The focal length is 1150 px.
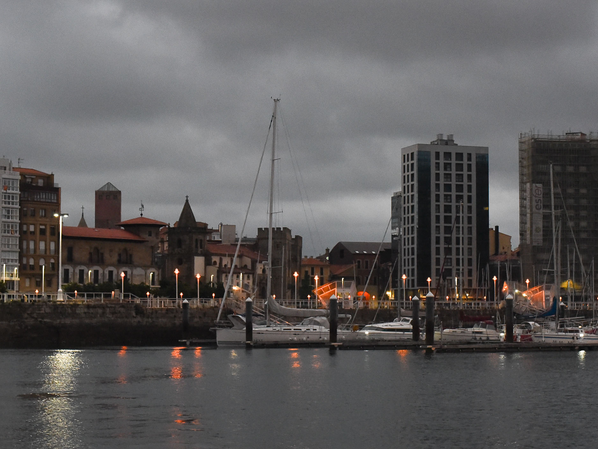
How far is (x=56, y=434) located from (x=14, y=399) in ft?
44.1

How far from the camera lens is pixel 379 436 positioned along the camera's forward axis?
38.1 m

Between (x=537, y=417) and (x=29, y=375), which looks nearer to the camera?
(x=537, y=417)

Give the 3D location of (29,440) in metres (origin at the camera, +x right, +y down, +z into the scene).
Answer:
(-8.63, 6.92, 37.01)

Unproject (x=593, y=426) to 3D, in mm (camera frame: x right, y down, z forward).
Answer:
(10402, 7131, 40034)

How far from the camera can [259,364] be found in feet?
251

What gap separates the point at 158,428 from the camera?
4008 cm

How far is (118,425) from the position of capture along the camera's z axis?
41219 millimetres

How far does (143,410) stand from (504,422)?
14.5 meters

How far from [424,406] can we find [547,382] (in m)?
15.0

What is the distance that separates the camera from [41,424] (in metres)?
41.4

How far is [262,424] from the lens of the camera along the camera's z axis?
41.6 m

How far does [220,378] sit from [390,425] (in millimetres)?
23634

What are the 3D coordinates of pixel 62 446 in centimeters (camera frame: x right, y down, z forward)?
(-729, 683, 3560)

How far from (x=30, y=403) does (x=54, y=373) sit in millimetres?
20384

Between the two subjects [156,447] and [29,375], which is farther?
[29,375]

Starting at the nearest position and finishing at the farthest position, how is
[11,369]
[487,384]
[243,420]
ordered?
[243,420] → [487,384] → [11,369]

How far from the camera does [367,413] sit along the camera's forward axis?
45109 millimetres

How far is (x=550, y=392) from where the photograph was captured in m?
53.7

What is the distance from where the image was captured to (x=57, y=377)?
66062mm

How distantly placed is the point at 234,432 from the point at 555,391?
839 inches

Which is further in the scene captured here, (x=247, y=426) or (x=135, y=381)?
(x=135, y=381)

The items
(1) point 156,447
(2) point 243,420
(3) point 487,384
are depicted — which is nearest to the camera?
(1) point 156,447
